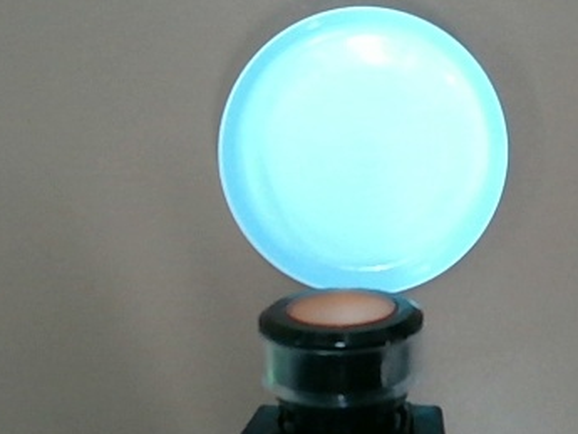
**How much distance lies between the orange switch near (339, 391) and the spot at (386, 64), point to point in cm?**
32.4

**Could you check which is nearer to the camera, the orange switch near (339, 391) or the spot at (412, 250)?**
orange switch near (339, 391)

**What is the distance between the camera and the spot at (500, 9) in cm?**
41.4

**I'd like the distance from the camera to the spot at (386, 64). (in cm)**
41.9

**Distance of the spot at (168, 404) from the lens in cm?**
47.7

**How far off is the spot at (500, 9) from the spot at (99, 12) in cm?**
25.9

**Depth reading at the spot at (568, 99) in cm?**
42.0

**What's the camera depth reading for the spot at (575, 263) in cm?**
43.9

